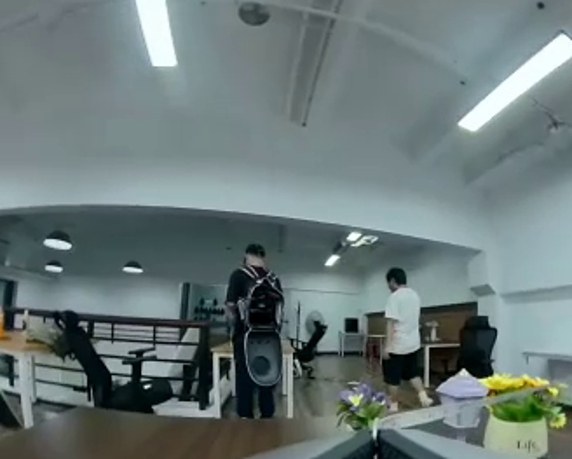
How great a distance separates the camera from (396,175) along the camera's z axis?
10.173 ft

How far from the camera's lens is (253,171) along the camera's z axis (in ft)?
9.933

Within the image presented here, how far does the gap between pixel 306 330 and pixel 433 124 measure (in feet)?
13.792

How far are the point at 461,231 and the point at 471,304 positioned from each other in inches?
50.02

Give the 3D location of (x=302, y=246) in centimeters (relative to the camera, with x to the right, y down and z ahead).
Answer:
(33.3, 35.5, 552.5)

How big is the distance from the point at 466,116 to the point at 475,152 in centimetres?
127.3

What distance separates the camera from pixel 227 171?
9.894 ft

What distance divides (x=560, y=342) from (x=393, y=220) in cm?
241.0

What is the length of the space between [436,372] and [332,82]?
4471mm

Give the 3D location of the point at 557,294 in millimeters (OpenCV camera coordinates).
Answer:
(2871, 537, 1792)

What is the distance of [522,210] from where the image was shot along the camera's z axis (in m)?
2.424

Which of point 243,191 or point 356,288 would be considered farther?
point 356,288

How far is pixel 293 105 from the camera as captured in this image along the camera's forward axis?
2.987 metres

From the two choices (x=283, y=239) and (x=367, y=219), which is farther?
(x=283, y=239)

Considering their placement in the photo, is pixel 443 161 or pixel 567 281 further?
pixel 443 161

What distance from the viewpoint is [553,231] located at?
1.937m

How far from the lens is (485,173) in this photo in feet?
9.095

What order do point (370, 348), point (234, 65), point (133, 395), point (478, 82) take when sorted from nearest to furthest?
point (133, 395), point (478, 82), point (234, 65), point (370, 348)

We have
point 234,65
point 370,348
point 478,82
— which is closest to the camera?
point 478,82

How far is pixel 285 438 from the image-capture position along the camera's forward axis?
487mm

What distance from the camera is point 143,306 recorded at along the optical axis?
5639 mm

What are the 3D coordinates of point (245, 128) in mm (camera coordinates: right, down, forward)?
(-497, -1172, 3178)

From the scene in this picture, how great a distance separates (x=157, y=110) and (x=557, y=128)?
4.166 m
